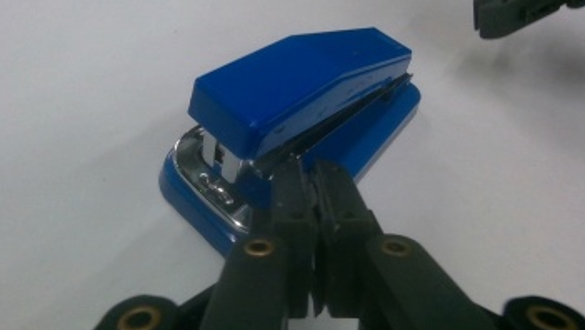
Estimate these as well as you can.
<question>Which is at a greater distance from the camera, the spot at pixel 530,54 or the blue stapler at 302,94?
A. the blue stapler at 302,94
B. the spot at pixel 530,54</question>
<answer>B. the spot at pixel 530,54</answer>
